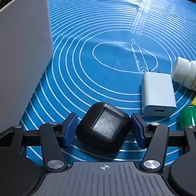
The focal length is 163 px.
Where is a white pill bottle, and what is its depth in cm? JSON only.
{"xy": [195, 77], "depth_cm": 16.9}
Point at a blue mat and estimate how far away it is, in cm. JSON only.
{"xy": [105, 18], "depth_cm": 29.4}
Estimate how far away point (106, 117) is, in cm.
12.3
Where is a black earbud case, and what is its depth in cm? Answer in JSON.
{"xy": [103, 129], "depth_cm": 11.8}
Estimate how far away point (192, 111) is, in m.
0.148
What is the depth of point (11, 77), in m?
0.122
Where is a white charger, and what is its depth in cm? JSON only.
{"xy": [158, 94], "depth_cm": 16.0}
